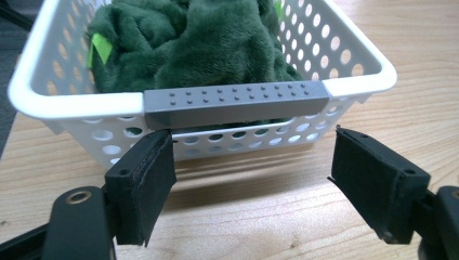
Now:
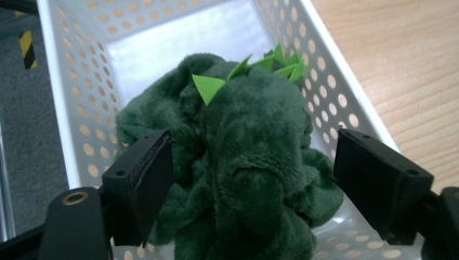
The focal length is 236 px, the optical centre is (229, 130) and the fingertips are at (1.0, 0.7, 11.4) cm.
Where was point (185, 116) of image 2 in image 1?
[177, 0]
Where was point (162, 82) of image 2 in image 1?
out of view
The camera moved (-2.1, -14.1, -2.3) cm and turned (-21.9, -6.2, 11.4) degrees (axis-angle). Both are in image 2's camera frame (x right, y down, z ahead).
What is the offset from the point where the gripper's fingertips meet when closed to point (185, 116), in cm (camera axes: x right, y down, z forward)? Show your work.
In image 1: (177, 0)
Lens distortion: small
Corrected for the turn = (177, 0) rotated by (21.9, 6.2, -11.4) degrees = (146, -133)
Shift in y = -133 - 116 = -249 px
Pixels from centre = -133 - 130 = -263 px
Depth = (focal length × move down - pixels from centre × move ahead) / shift = (236 × (-14.1) - (-263) × (-2.3)) / (-249) = (-3327.6 - 604.9) / (-249) = -3932.5 / (-249) = 15.8 cm
Right of the camera = (x - centre x) × depth / focal length = (185 - 229) × 15.8 / 236 = -2.9 cm
Down from the camera = (y - centre y) × depth / focal length = (116 - 130) × 15.8 / 236 = -0.9 cm
Offset = (right, down, depth) - fingertips = (-2.9, -0.9, 15.8) - (1.0, 0.7, 11.4) = (-3.9, -1.6, 4.4) cm
Would the fingertips close on that exact spot? no
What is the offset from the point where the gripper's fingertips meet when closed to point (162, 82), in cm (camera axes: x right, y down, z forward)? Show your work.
In image 1: out of view, so can't triangulate
Estimated depth ≈ 17.5 cm
Right of the camera = (x - centre x) × depth / focal length = (162 - 229) × 17.5 / 236 = -5.0 cm
Down from the camera = (y - centre y) × depth / focal length = (82 - 130) × 17.5 / 236 = -3.6 cm
Offset = (right, down, depth) - fingertips = (-5.0, -3.6, 17.5) - (1.0, 0.7, 11.4) = (-6.0, -4.3, 6.1) cm
Would the fingertips close on that exact spot? no
